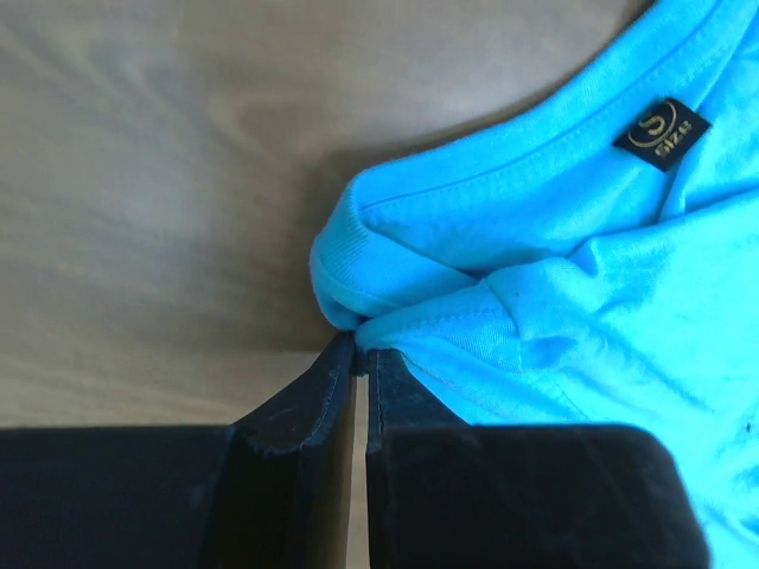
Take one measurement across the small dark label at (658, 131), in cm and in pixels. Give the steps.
Actual size ≈ 1.6 cm
Edge pixels: (642, 116), (683, 154)
Size in the image = √((683 - 642)² + (154 - 116)²) = 56 px
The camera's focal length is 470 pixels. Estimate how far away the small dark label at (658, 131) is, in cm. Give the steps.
Distance = focal length × actual size / size in the image = 470 × 1.6 / 56 = 13.4 cm
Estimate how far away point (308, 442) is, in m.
0.065
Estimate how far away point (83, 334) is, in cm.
13.2
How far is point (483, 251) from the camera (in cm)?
13.9
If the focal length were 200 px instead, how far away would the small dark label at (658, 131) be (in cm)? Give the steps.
Distance = focal length × actual size / size in the image = 200 × 1.6 / 56 = 5.7 cm
